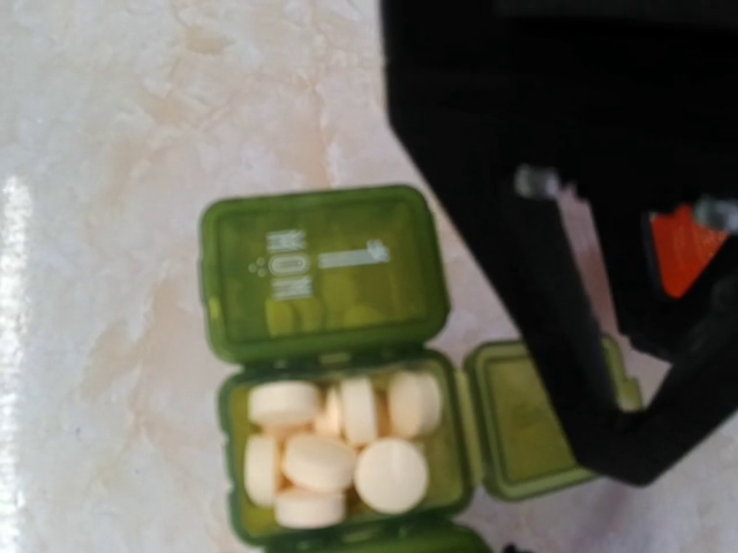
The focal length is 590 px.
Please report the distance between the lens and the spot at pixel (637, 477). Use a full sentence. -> In this image, the depth of the spot at pixel (637, 477) is roughly 96 millimeters.
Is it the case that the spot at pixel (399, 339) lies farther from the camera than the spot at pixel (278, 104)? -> no
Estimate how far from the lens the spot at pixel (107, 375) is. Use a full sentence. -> The camera sees the spot at pixel (107, 375) at a depth of 183 millimeters.
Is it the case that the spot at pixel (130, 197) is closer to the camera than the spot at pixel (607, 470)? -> no
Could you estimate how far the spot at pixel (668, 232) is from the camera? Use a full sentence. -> The spot at pixel (668, 232) has a depth from the camera of 210 millimeters.
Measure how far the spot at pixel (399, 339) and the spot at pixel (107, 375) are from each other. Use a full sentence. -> Going straight from the spot at pixel (399, 339) to the spot at pixel (107, 375) covers 128 millimeters.
